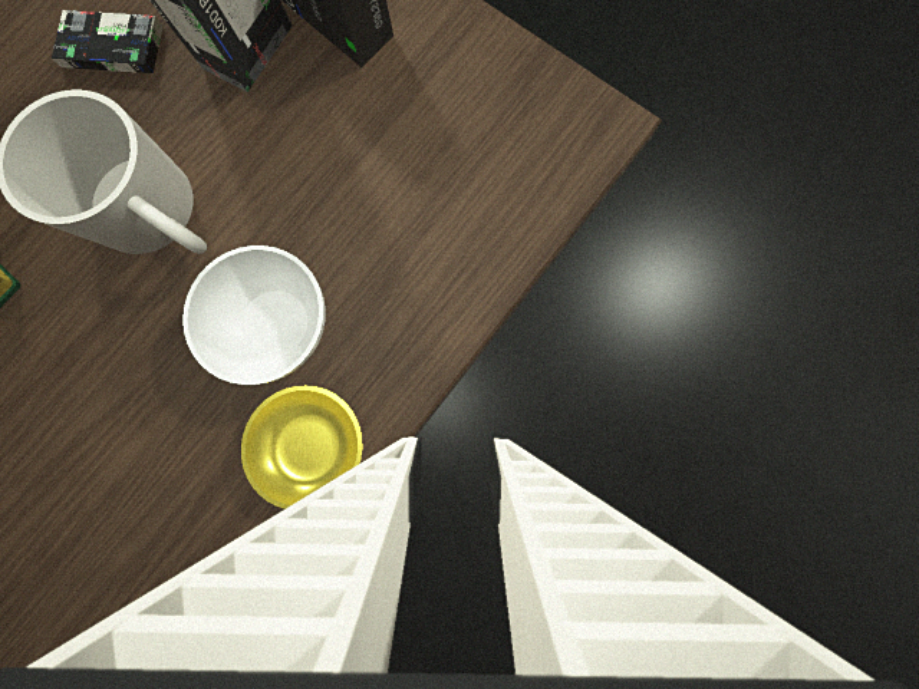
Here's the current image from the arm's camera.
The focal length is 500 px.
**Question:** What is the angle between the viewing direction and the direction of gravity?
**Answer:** 9 deg

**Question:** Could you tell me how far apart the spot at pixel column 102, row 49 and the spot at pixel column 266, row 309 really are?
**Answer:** 247mm

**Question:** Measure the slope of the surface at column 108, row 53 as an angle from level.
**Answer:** 2 deg

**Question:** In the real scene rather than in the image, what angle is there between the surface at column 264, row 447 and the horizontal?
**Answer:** 41 deg

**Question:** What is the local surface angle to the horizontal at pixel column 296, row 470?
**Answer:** 2 deg

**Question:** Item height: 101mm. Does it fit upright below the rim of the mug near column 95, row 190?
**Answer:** no

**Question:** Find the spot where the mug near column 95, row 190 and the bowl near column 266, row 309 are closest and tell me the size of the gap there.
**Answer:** 12mm

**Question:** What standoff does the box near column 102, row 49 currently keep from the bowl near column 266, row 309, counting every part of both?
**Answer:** 186mm

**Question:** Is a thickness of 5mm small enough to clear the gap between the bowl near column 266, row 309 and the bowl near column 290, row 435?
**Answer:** yes

